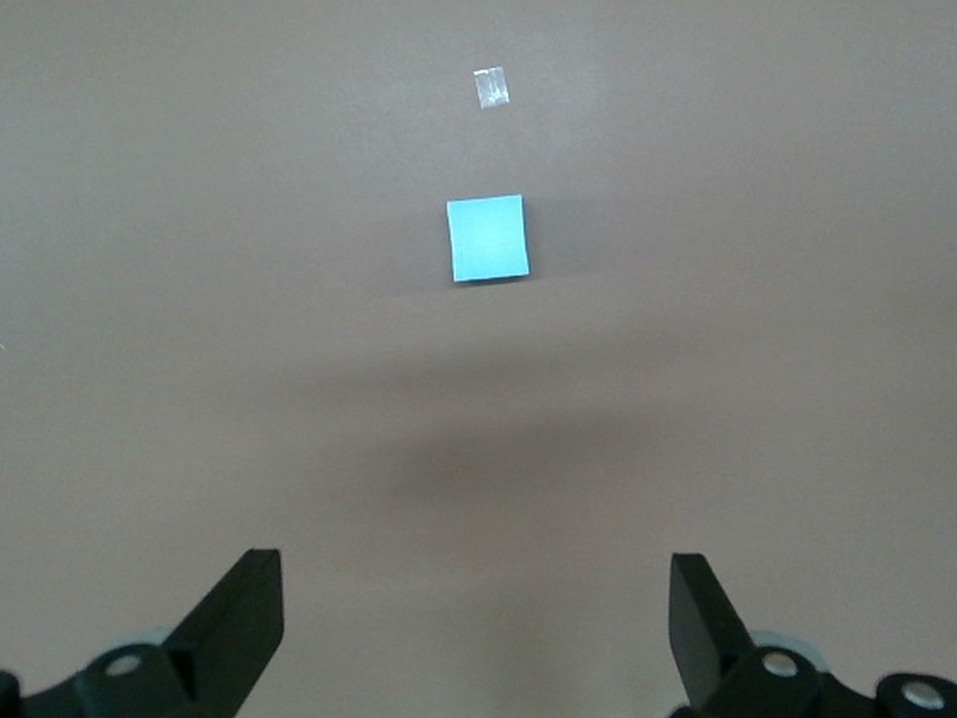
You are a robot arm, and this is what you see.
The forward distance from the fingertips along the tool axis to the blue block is 39.4 centimetres.
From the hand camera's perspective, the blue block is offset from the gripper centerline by 10.4 centimetres up.
